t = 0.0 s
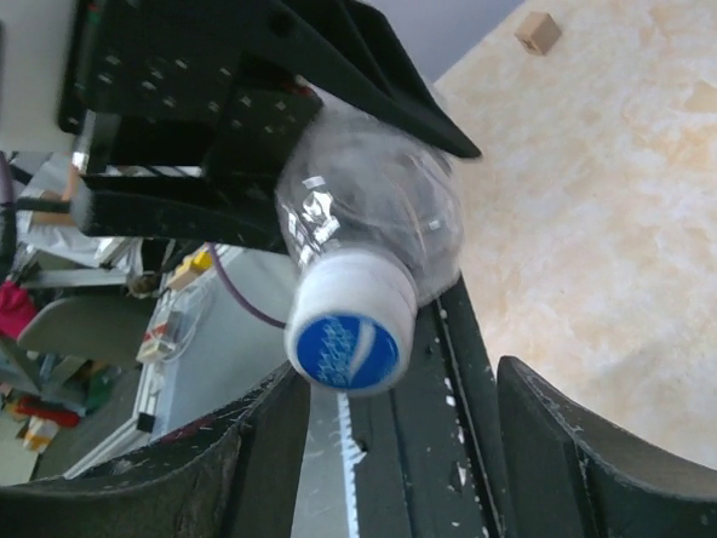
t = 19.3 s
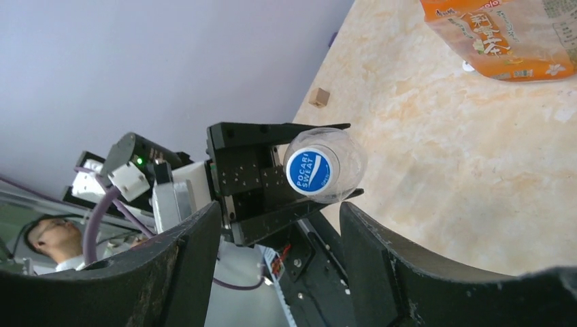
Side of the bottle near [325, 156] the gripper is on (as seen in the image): left
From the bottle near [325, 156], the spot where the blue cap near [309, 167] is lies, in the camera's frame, 0.009 m left, 0.006 m down and 0.002 m forward.
